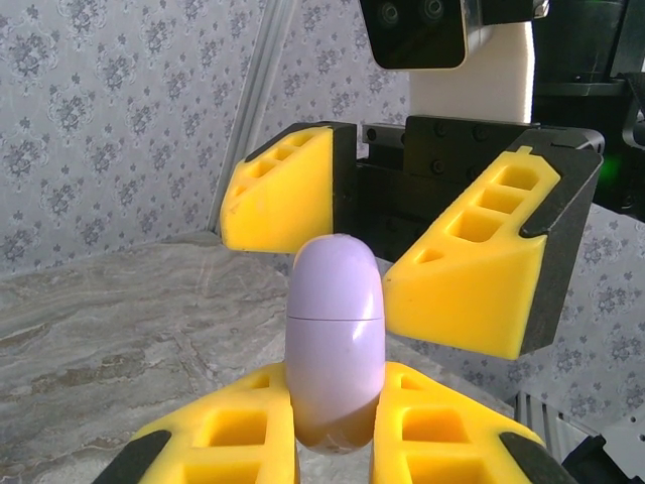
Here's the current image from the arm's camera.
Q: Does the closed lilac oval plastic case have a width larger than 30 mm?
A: no
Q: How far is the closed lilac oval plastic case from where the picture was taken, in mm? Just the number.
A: 73
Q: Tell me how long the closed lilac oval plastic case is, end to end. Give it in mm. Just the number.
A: 43
